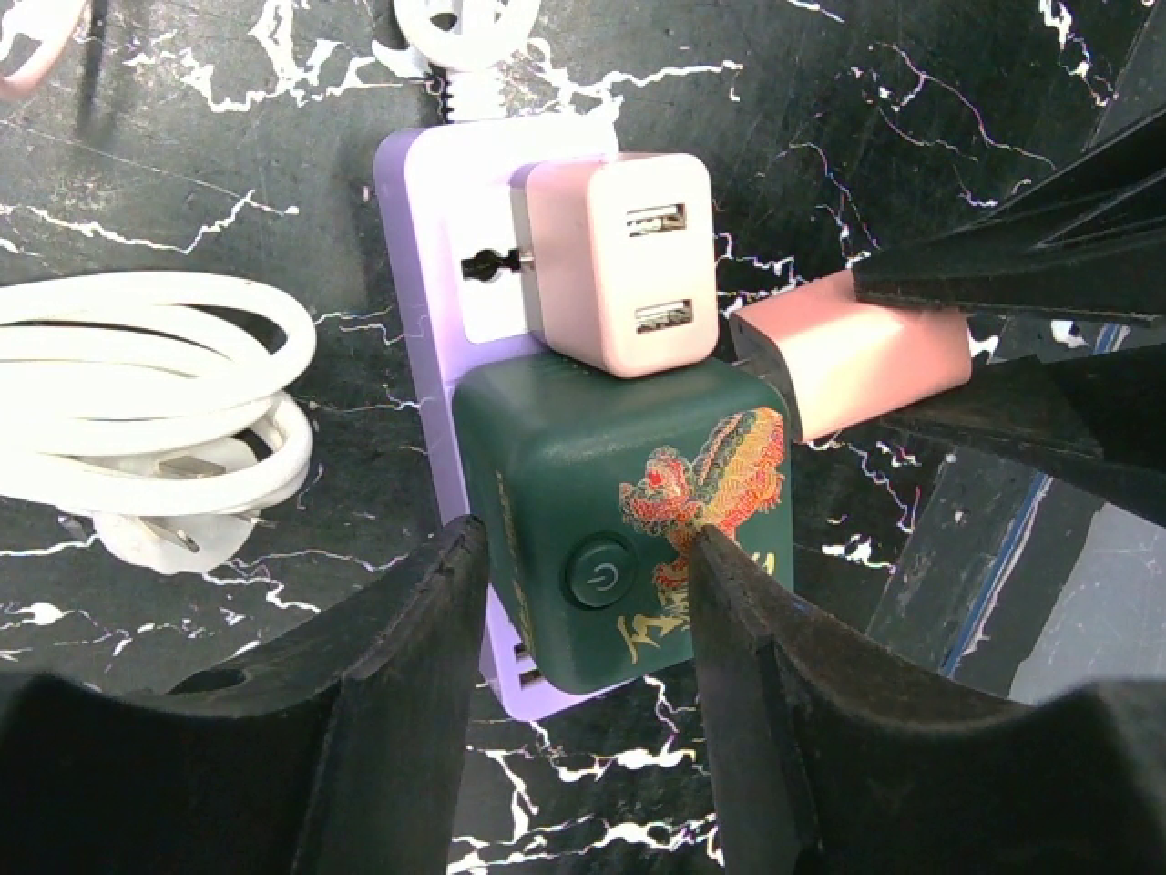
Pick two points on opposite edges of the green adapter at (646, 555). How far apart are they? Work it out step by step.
Actual size ≈ 5.8 cm
Endpoints: (611, 376), (668, 664)
Size in the image = √((668 − 611)² + (664 − 376)²) = 294 px
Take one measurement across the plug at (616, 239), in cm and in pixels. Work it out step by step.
Actual size ≈ 4.0 cm
Endpoints: (611, 158), (625, 378)
Size in the image = √((625 − 611)² + (378 − 158)²) = 220 px
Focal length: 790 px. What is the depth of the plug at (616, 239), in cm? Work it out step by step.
Distance = focal length × actual size / size in the image = 790 × 4.0 / 220 = 14.4 cm
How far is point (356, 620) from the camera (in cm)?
9.4
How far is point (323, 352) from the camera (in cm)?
19.8
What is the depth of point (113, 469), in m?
0.157
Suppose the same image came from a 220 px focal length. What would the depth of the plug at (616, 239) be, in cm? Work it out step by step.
Distance = focal length × actual size / size in the image = 220 × 4.0 / 220 = 4.0 cm
